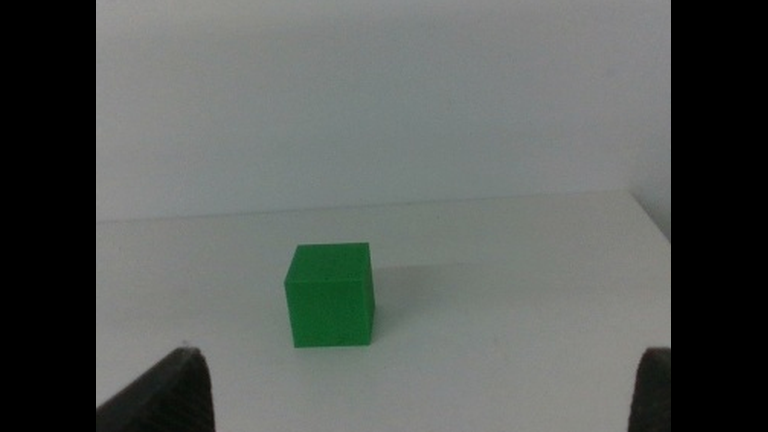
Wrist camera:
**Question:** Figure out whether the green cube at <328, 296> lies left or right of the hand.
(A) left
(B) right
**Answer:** A

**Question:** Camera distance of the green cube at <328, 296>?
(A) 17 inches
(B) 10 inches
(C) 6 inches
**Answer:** A

